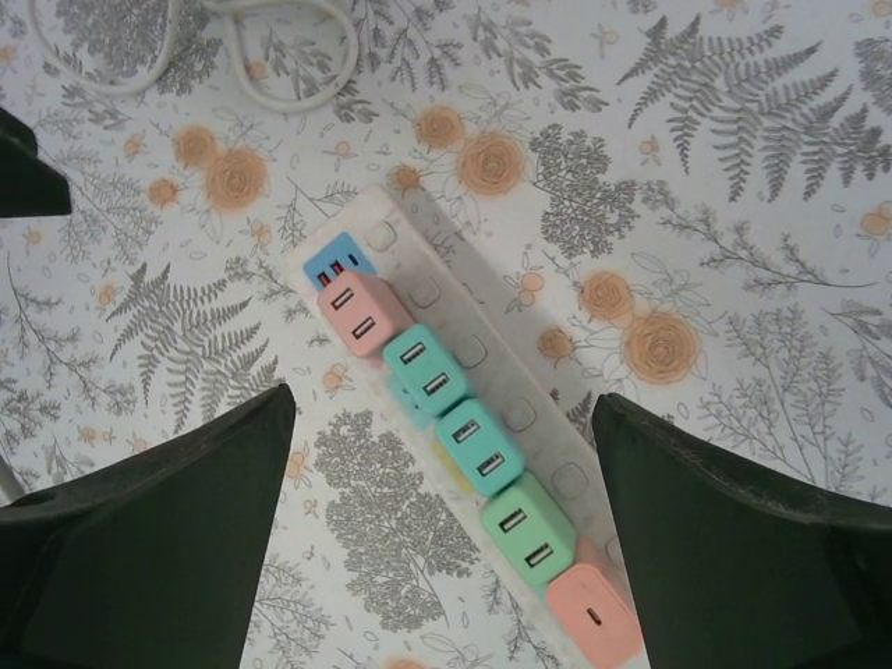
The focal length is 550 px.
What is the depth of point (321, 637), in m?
0.323
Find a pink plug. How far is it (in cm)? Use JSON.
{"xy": [357, 303], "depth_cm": 26.0}
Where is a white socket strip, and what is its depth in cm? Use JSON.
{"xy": [562, 460], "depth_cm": 28.0}
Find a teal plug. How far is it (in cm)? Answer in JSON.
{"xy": [527, 526], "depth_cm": 23.4}
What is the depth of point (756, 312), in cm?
29.7
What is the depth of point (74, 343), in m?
0.380
